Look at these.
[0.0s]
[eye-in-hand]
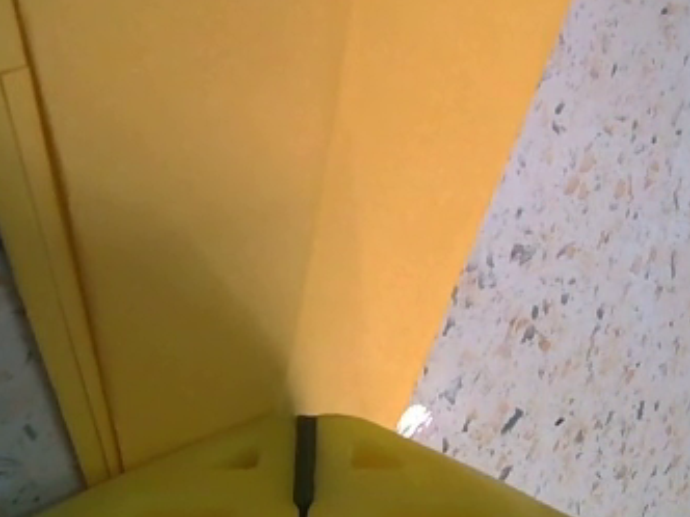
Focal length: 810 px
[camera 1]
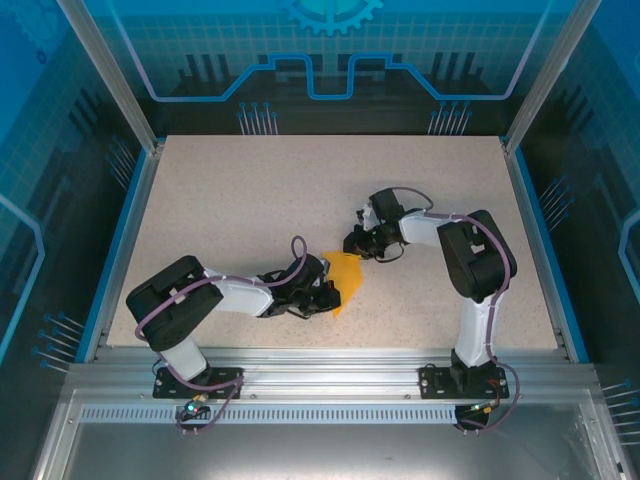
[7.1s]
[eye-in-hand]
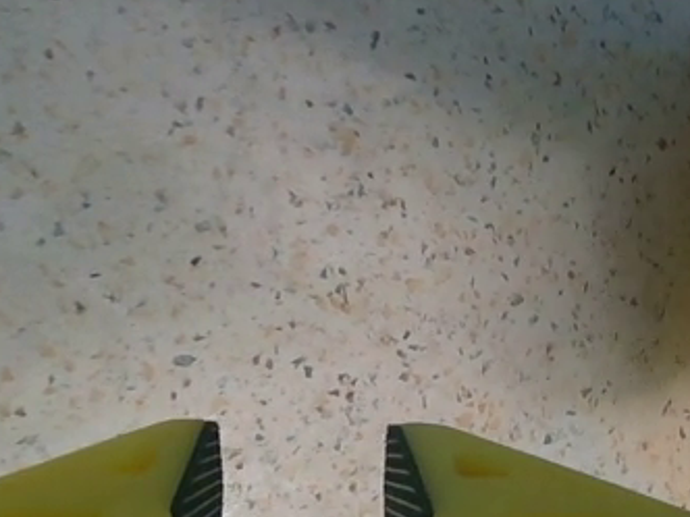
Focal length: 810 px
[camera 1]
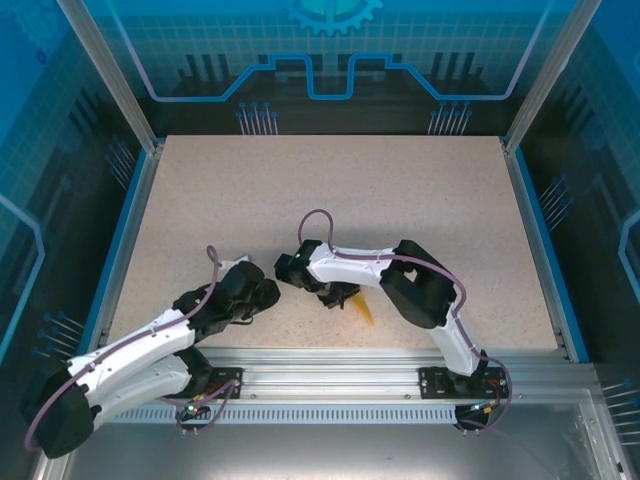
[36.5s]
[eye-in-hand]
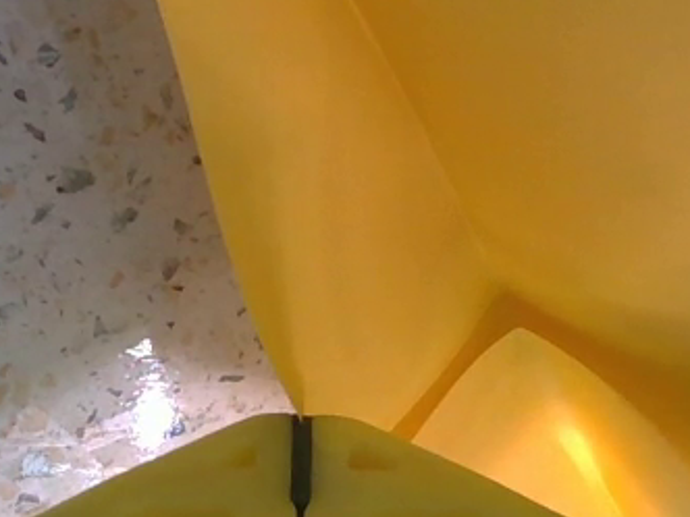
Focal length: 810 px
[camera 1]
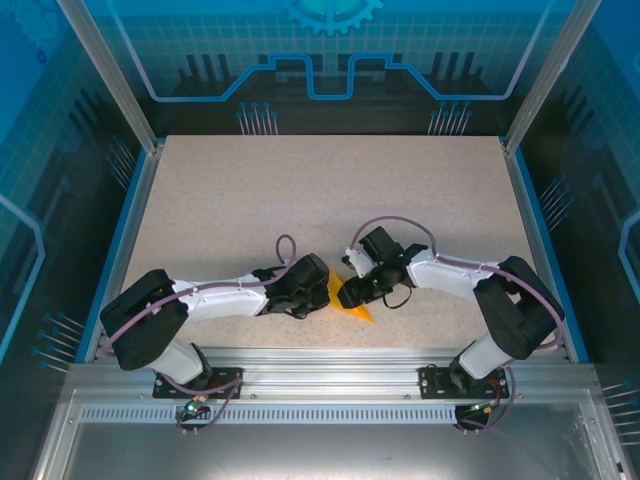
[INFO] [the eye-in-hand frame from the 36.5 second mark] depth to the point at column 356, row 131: 0.107 m
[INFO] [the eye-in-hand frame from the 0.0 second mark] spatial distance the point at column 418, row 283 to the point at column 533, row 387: 0.039 m
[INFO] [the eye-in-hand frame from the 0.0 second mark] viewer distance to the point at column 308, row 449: 0.082 m
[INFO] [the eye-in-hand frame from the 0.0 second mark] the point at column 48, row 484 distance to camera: 0.075 m
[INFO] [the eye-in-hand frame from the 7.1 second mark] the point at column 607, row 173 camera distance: 0.228 m
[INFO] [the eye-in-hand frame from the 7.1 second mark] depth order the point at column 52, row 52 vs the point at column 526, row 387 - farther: the point at column 526, row 387
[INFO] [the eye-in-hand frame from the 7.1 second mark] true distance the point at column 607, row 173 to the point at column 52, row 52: 0.153 m
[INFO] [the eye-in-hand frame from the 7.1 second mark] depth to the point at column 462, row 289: 0.203 m
